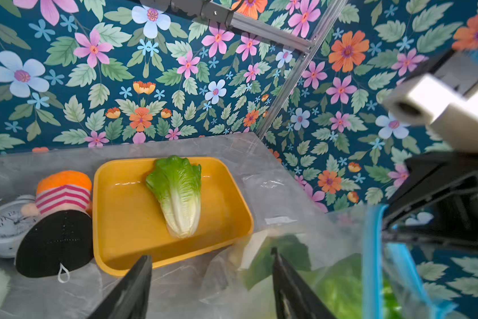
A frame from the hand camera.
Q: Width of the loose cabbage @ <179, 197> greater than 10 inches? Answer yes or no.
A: No.
